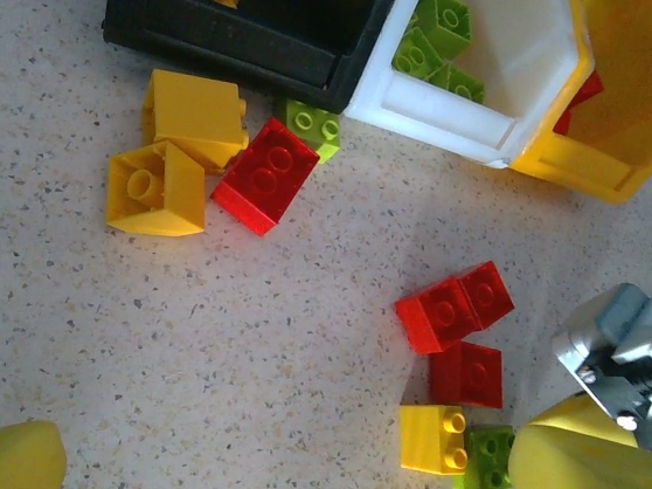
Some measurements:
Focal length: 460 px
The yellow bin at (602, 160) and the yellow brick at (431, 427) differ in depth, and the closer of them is the yellow brick.
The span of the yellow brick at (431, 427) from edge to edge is 3.0 centimetres.
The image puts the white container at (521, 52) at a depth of 27.4 centimetres.
